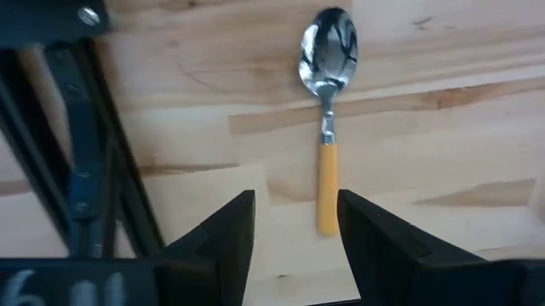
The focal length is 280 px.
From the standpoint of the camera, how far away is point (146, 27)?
0.594ft

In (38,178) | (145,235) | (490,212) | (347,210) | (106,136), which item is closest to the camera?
(347,210)

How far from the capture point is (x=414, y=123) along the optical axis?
0.732 feet

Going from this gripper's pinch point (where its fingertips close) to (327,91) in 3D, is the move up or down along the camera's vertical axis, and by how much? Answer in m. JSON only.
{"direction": "up", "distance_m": 0.066}

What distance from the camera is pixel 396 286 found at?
6.6cm

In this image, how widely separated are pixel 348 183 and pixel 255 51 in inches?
5.33

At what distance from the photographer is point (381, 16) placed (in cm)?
18.7

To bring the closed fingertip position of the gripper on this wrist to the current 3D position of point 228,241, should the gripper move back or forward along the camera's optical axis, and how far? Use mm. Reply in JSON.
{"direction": "back", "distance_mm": 43}

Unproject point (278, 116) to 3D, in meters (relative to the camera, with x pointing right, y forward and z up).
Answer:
(0.003, 0.213, 0.030)

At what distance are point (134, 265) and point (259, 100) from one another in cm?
18.0

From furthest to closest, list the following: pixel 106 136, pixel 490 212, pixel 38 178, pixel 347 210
pixel 490 212, pixel 38 178, pixel 106 136, pixel 347 210

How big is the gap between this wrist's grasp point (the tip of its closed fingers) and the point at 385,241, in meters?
0.044

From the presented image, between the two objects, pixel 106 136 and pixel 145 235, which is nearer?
pixel 106 136

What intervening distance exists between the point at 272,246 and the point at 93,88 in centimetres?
19.9

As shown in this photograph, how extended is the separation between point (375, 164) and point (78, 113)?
0.222 metres

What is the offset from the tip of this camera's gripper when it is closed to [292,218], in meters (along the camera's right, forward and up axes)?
(0.007, 0.147, -0.040)

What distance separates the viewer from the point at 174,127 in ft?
0.695

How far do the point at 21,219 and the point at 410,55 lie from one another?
0.348 metres

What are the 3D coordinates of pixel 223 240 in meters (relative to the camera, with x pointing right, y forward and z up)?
(-0.012, 0.066, -0.020)

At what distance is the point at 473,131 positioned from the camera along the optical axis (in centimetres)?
23.0

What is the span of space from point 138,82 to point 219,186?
0.334ft

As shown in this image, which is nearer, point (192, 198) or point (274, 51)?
point (274, 51)

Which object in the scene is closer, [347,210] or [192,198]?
[347,210]

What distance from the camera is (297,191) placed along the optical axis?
0.799ft

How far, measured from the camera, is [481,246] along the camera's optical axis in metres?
0.288

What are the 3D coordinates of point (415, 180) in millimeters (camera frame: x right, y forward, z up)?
(128, 247, -23)

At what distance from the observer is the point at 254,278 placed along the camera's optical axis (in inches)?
11.31
